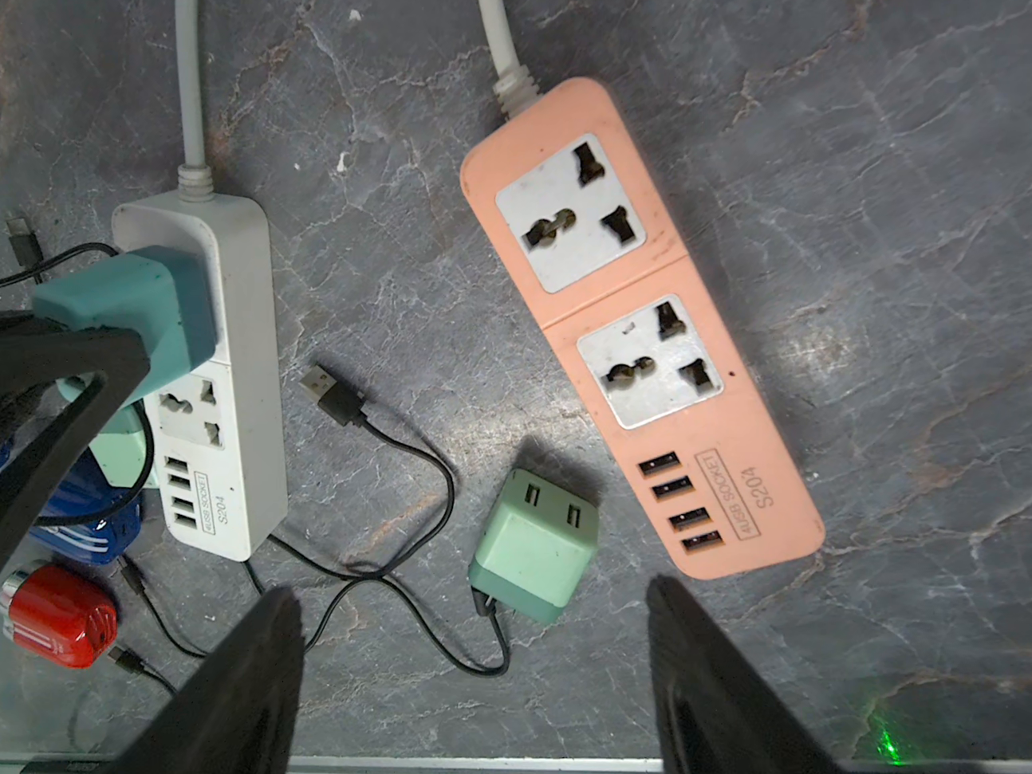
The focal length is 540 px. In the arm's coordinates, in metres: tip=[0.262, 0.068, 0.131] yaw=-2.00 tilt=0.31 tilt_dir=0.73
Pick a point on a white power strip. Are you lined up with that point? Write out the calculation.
White power strip: pixel (229, 378)
Spot straight below the gripper: (563, 358)
Gap right in the picture ~ -0.136 m
Gap up in the picture ~ -0.014 m
Picture right, in the arm's axes = (cos(yaw), sin(yaw)) = (cos(-2.00), sin(-2.00)) = (-0.416, -0.909)
Picture up, in the arm's axes = (-sin(yaw), cos(yaw)) = (0.909, -0.416)
Move = gap right * picture right + gap up * picture up = -0.136 * (-0.416, -0.909) + (-0.014) * (0.909, -0.416) = (0.044, 0.129) m
New position = tip + move = (0.262, 0.068) + (0.044, 0.129) = (0.306, 0.197) m
Length of the move = sqrt(0.044**2 + 0.129**2) = 0.136 m
Lined up (within 0.02 m)? 0.136 >= 0.02, so no
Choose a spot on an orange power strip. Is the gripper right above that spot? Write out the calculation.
Orange power strip: pixel (636, 329)
Spot straight below the gripper: (563, 358)
Gap right in the picture ~ 0.025 m
Gap up in the picture ~ 0.025 m
Picture right, in the arm's axes = (cos(yaw), sin(yaw)) = (cos(-2.00), sin(-2.00)) = (-0.416, -0.909)
Picture up, in the arm's axes = (-sin(yaw), cos(yaw)) = (0.909, -0.416)
Move = gap right * picture right + gap up * picture up = 0.025 * (-0.416, -0.909) + 0.025 * (0.909, -0.416) = (0.012, -0.033) m
New position = tip + move = (0.262, 0.068) + (0.012, -0.033) = (0.274, 0.035) m
Length of the move = sqrt(0.012**2 + (-0.033)**2) = 0.035 m
Lined up (within 0.02 m)? 0.035 >= 0.02, so no
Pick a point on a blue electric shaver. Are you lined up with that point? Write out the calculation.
Blue electric shaver: pixel (93, 544)
Spot straight below the gripper: (563, 358)
Gap right in the picture ~ -0.247 m
Gap up in the picture ~ -0.124 m
Picture right, in the arm's axes = (cos(yaw), sin(yaw)) = (cos(-2.00), sin(-2.00)) = (-0.416, -0.909)
Picture up, in the arm's axes = (-sin(yaw), cos(yaw)) = (0.909, -0.416)
Move = gap right * picture right + gap up * picture up = -0.247 * (-0.416, -0.909) + (-0.124) * (0.909, -0.416) = (-0.010, 0.276) m
New position = tip + move = (0.262, 0.068) + (-0.010, 0.276) = (0.252, 0.344) m
Length of the move = sqrt((-0.010)**2 + 0.276**2) = 0.276 m
Lined up (within 0.02 m)? 0.276 >= 0.02, so no
